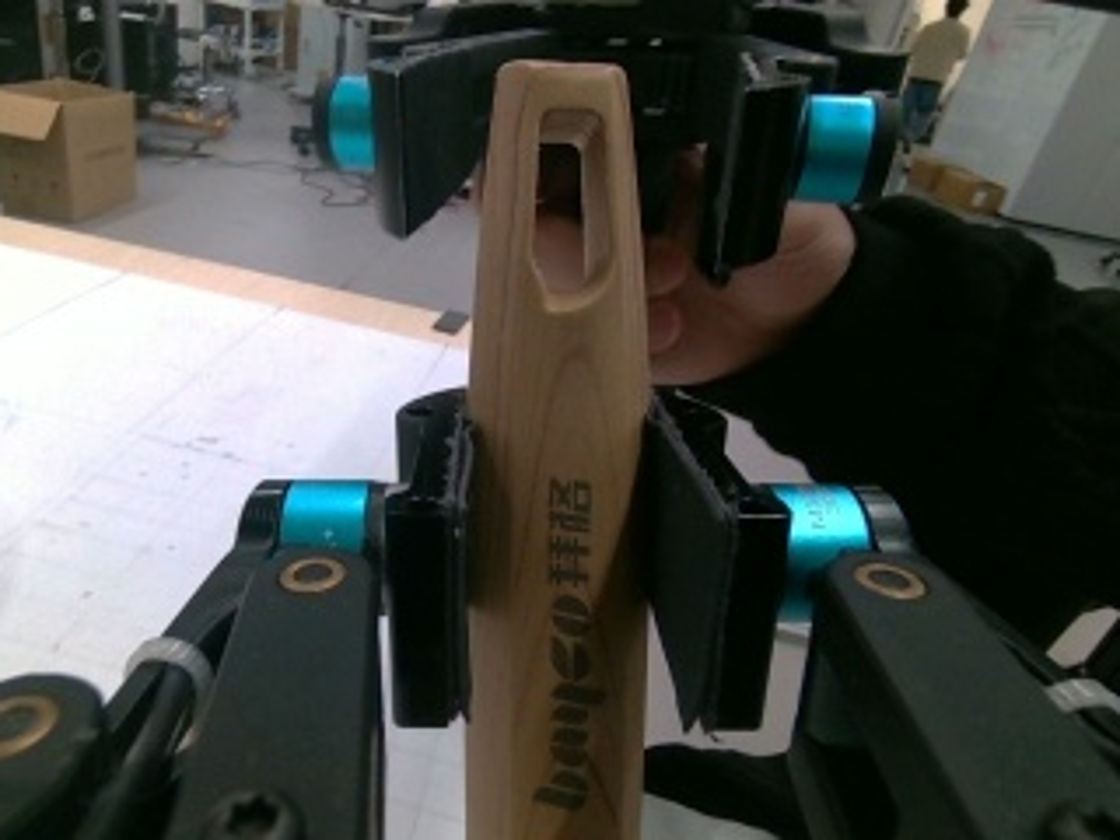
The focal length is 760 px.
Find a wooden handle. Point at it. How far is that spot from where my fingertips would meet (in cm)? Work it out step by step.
Where the fingertips would meet: at (544, 470), depth ≈ 11.4 cm
Wooden handle: at (558, 355), depth ≈ 8.1 cm
Forward = object depth - fingertip depth = 8.1 - 11.4 = -3.3 cm
Right of the fingertips ≈ -0.1 cm
Down from the fingertips ≈ -1.4 cm
Distance = √(forward² + right² + down²) = √((-3.3)² + (-0.1)² + (-1.4)²) = 3.6 cm
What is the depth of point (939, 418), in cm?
26.6
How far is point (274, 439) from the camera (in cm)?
41.5
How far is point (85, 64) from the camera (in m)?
3.398
